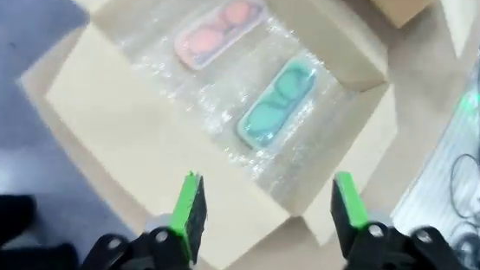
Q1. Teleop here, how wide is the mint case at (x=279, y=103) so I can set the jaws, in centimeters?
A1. I'd say 5.5 cm.

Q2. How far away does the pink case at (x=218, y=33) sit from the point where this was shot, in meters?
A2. Somewhere near 0.489 m.

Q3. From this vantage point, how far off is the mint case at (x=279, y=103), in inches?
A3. The camera is 18.7 in from the mint case at (x=279, y=103).

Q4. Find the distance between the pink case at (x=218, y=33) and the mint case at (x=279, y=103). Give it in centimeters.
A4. Roughly 14.7 cm in a straight line.

